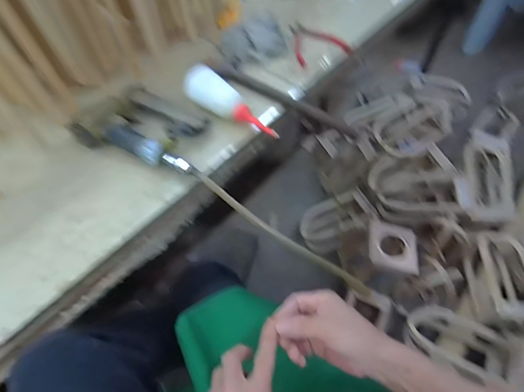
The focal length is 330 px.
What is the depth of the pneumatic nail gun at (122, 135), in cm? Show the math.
Endpoints: (68, 129), (189, 164)
True span ≈ 20.9 cm
Span in pixels = √((189 − 68)² + (164 − 129)²) = 126 px
Depth = focal length × true span ÷ span in pixels = 330 × 20.9 ÷ 126 = 54.7 cm
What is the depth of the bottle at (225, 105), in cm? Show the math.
Endpoints: (193, 66), (278, 138)
True span ≈ 19.3 cm
Span in pixels = √((278 − 193)² + (138 − 66)²) = 111 px
Depth = focal length × true span ÷ span in pixels = 330 × 19.3 ÷ 111 = 57.4 cm
